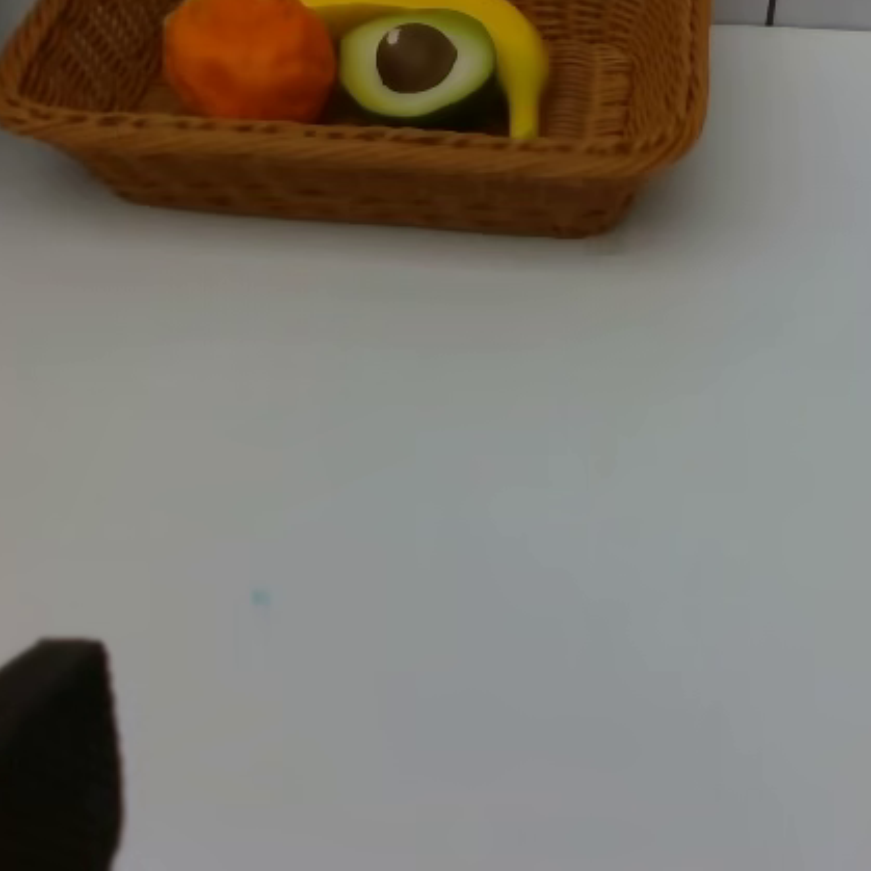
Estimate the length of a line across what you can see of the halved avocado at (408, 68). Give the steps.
True size ≈ 7.2 cm
Edge pixels: (339, 68), (493, 68)
Apparent size = 493 - 339 = 154 px
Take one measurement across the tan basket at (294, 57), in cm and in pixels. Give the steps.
True size ≈ 30.0 cm
Edge pixels: (9, 44), (707, 78)
Apparent size = √((707 - 9)² + (78 - 44)²) = 699 px
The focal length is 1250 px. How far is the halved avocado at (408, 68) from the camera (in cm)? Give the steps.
Depth = focal length × true size / apparent size = 1250 × 7.2 / 154 = 58.4 cm
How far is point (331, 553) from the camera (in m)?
0.448
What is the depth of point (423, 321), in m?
0.528
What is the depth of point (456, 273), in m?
0.548
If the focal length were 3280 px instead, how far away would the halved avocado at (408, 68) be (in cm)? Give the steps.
Depth = focal length × true size / apparent size = 3280 × 7.2 / 154 = 153.4 cm
